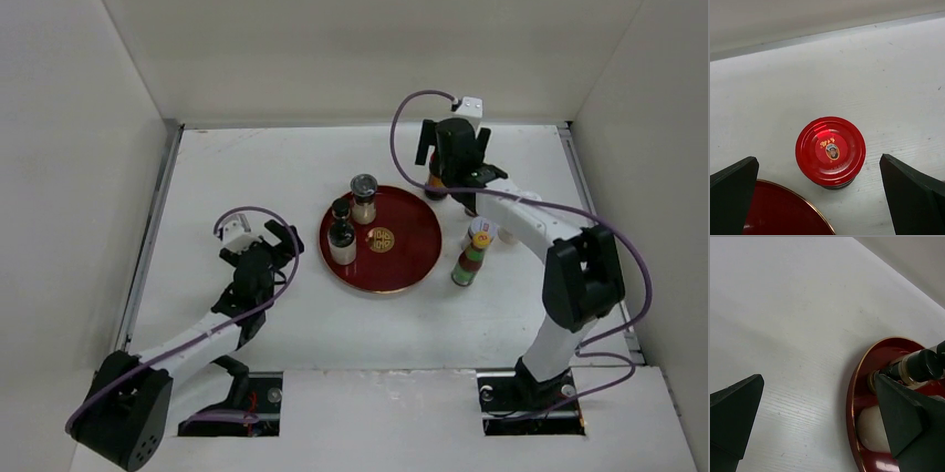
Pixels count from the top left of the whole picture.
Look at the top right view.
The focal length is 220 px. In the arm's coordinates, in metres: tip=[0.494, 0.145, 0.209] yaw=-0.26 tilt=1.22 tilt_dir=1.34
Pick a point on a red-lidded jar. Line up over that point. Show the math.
Red-lidded jar: pixel (830, 151)
Going straight down, the gripper lands at: (824, 172)
Offset right in the image ~ 0.005 m
Offset up in the image ~ 0.019 m
Image right, in the arm's axes = (cos(yaw), sin(yaw)) = (cos(-0.26), sin(-0.26)) = (0.966, -0.257)
Image up, in the arm's axes = (-sin(yaw), cos(yaw)) = (0.257, 0.966)
Move = offset right * image right + offset up * image up = 0.005 * (0.966, -0.257) + 0.019 * (0.257, 0.966) = (0.010, 0.017) m
Target = tip + move = (0.494, 0.145) + (0.010, 0.017) = (0.504, 0.162) m
Length of the move = sqrt(0.010**2 + 0.017**2) = 0.01972 m
Lined up already (within 0.02 m)? 0.01972 < 0.02, so yes
